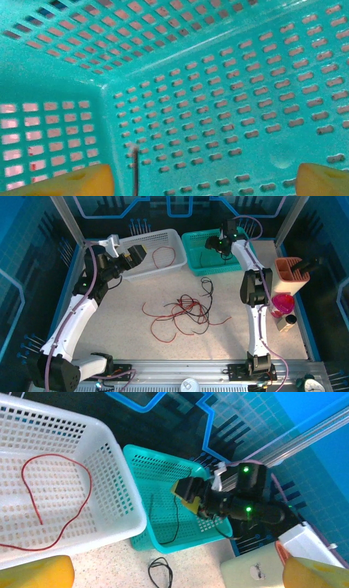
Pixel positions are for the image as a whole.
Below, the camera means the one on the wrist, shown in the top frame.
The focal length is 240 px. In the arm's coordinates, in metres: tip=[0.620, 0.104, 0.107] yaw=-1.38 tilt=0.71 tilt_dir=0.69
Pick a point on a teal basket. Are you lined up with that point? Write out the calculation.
Teal basket: at (206, 59)
Going straight down, the gripper lands at: (248, 151)
Gap right in the picture ~ -0.029 m
Gap up in the picture ~ 0.069 m
Picture right, in the arm's axes = (cos(yaw), sin(yaw)) = (cos(-1.38), sin(-1.38)) = (0.190, -0.982)
Picture up, in the arm's axes = (-sin(yaw), cos(yaw)) = (0.982, 0.190)
Move = gap right * picture right + gap up * picture up = -0.029 * (0.190, -0.982) + 0.069 * (0.982, 0.190) = (0.062, 0.042) m
New position = tip + move = (0.620, 0.104) + (0.062, 0.042) = (0.682, 0.146) m
Length of the move = sqrt(0.062**2 + 0.042**2) = 0.075 m
Lined up (within 0.02 m)? 0.075 >= 0.02, so no
